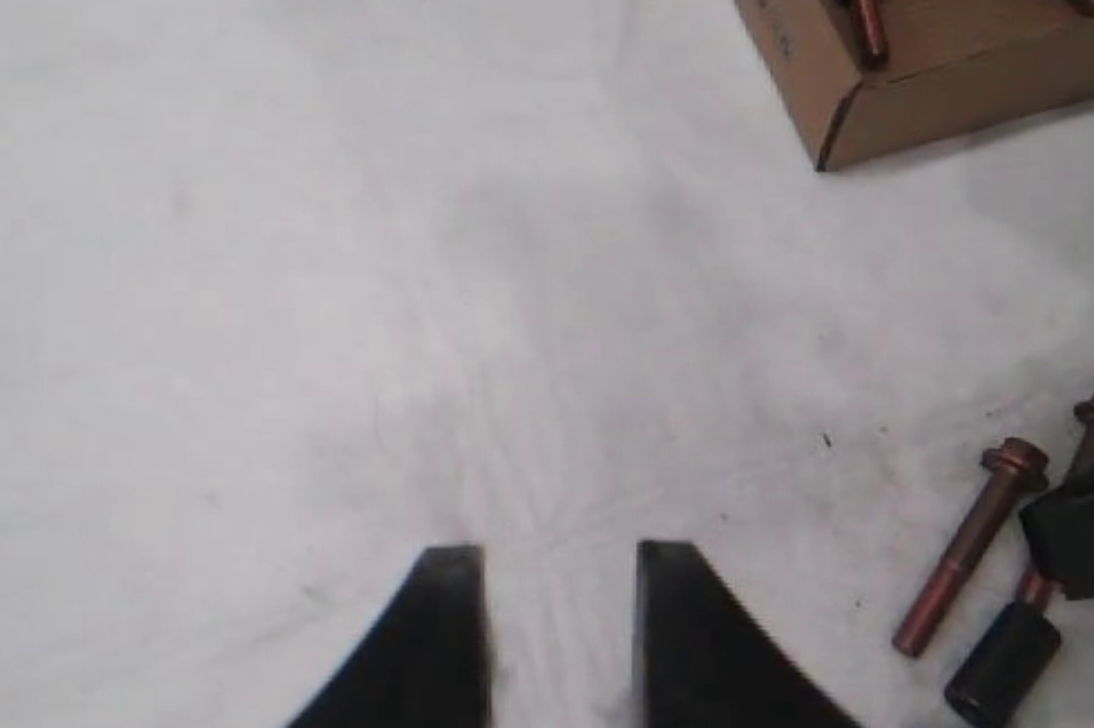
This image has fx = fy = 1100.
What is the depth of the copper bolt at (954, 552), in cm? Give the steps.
Physical size ≈ 6.8 cm
Opposite edges: (898, 628), (1033, 447)
Apparent size = sqrt((1033 - 898)^2 + (628 - 447)^2) = 226 px
Depth = focal length * physical size / apparent size = 1100 * 6.8 / 226 = 33.1 cm
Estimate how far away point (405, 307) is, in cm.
36.1
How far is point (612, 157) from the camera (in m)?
0.382
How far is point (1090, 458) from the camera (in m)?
0.330
